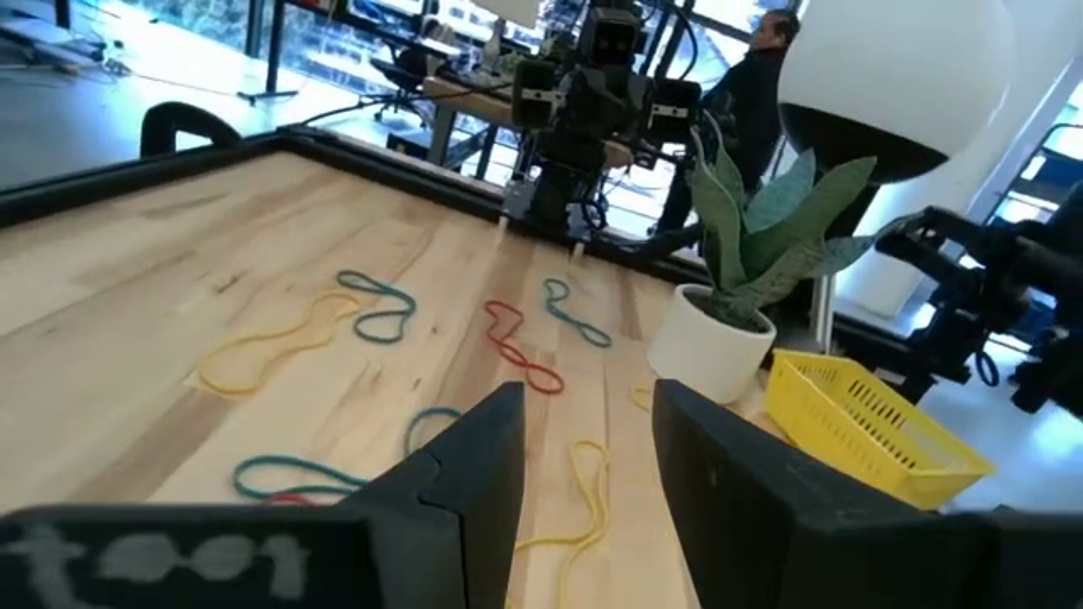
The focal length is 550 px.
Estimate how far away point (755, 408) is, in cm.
50.9
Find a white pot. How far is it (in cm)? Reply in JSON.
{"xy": [704, 354], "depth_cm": 47.5}
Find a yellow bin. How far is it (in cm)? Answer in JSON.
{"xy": [840, 413], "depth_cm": 42.3}
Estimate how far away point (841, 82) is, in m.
0.502
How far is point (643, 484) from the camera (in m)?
0.362
